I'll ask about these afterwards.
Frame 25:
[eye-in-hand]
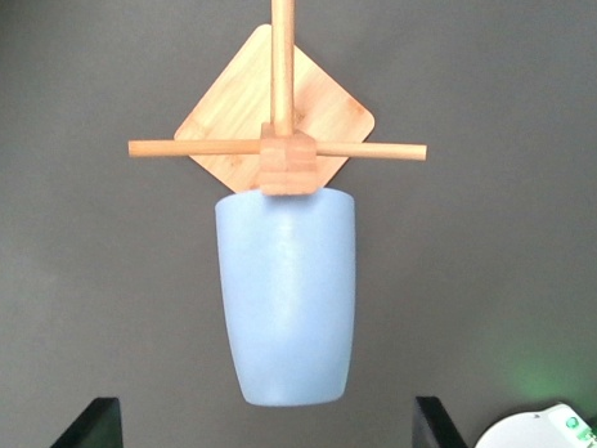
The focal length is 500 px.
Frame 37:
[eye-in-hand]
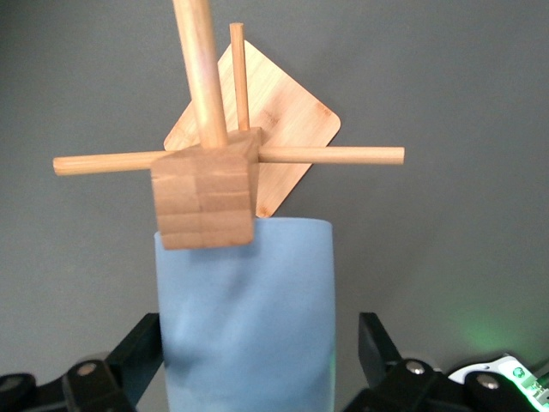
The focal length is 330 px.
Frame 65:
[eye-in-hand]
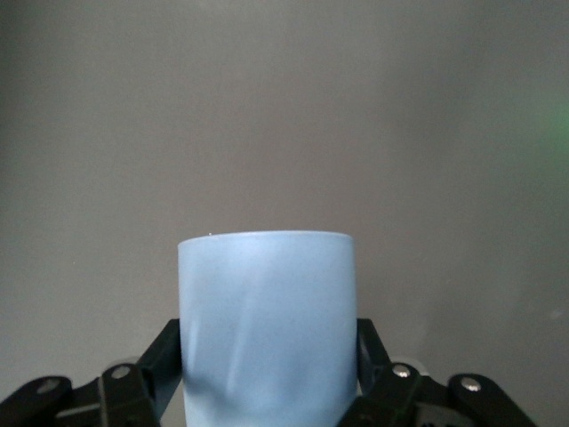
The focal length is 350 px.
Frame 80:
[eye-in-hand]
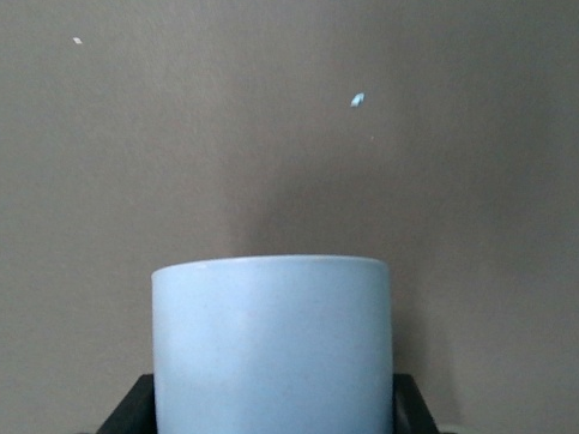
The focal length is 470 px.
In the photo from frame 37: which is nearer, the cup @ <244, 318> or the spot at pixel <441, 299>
cup @ <244, 318>
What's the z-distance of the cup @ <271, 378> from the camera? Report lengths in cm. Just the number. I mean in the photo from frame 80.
11.5
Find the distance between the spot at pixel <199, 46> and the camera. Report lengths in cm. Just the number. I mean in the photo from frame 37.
9.5
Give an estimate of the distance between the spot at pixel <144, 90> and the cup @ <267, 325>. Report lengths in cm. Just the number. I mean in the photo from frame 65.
43.5
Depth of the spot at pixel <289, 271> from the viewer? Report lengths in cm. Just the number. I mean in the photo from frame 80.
11.7
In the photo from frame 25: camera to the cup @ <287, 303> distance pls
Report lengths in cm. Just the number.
24.2
